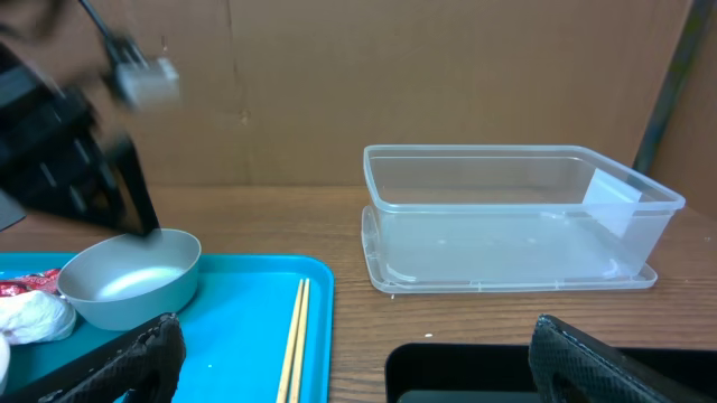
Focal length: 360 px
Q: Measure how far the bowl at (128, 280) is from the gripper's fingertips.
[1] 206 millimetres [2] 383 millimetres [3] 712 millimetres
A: 2
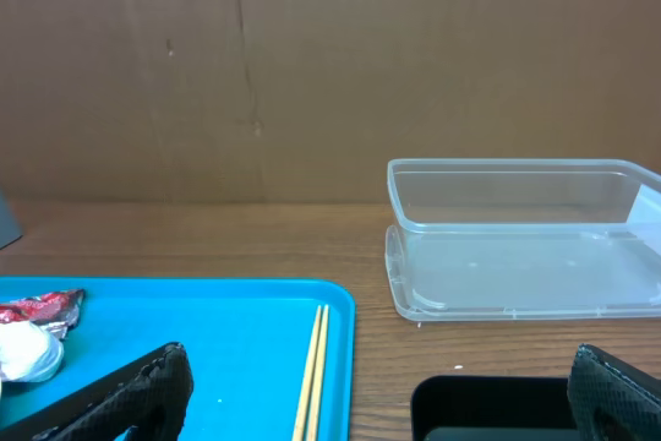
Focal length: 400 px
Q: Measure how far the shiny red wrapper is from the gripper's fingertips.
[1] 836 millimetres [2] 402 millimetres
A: 2
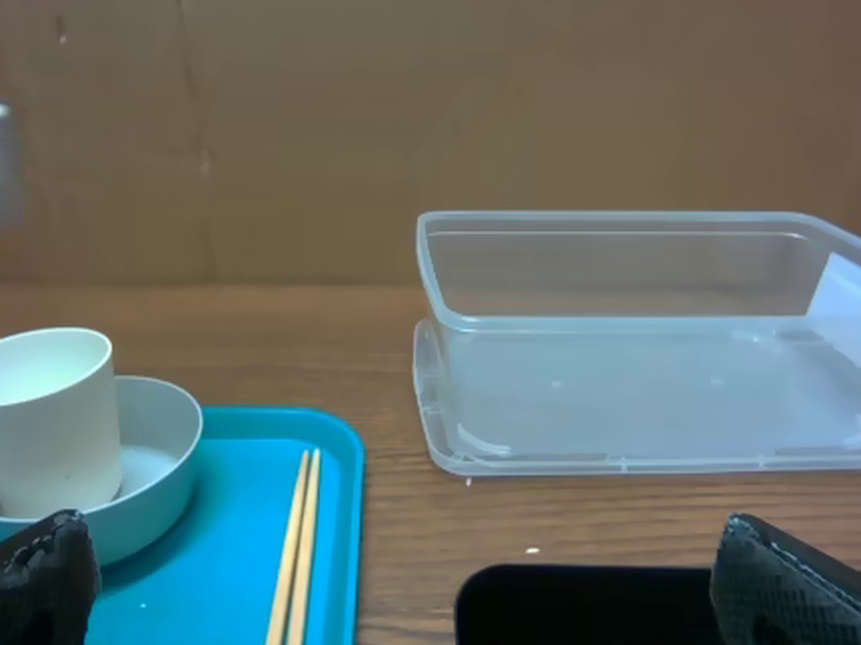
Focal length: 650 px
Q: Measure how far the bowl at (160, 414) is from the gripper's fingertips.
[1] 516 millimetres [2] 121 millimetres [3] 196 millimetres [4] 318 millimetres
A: 4
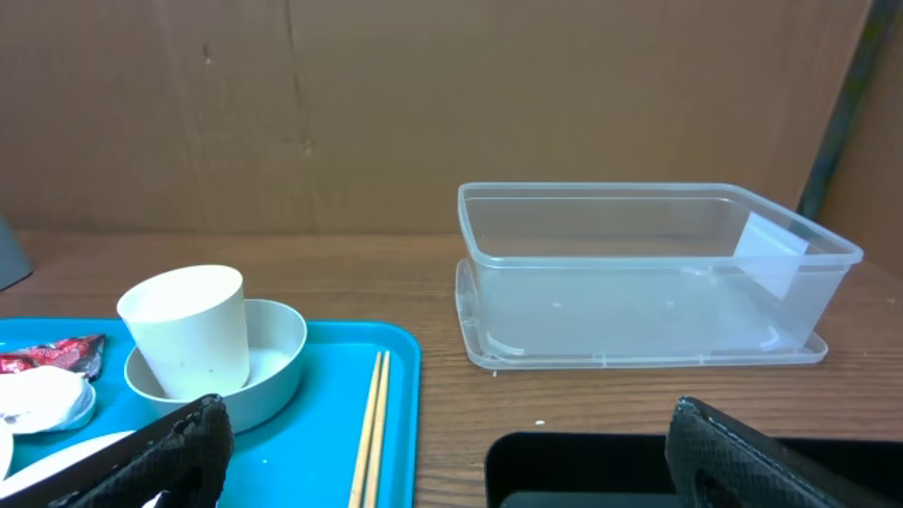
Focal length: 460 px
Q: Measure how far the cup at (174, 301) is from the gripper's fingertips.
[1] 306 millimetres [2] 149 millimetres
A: 1
